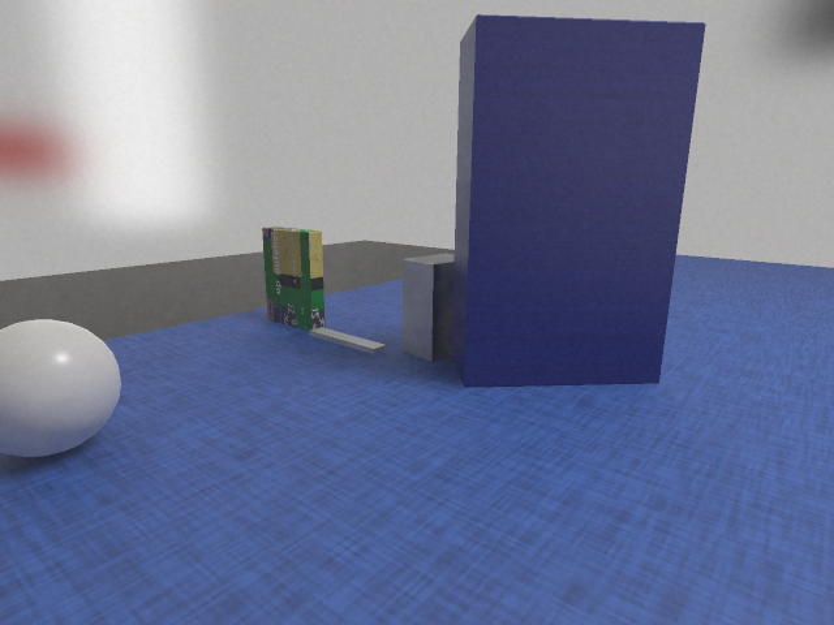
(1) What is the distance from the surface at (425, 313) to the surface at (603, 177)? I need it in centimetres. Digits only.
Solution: 12.8
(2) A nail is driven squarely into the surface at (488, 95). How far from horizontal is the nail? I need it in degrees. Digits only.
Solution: 0
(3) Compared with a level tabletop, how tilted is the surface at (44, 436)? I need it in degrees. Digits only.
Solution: 65
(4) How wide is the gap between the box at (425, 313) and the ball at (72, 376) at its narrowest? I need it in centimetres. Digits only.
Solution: 16.7
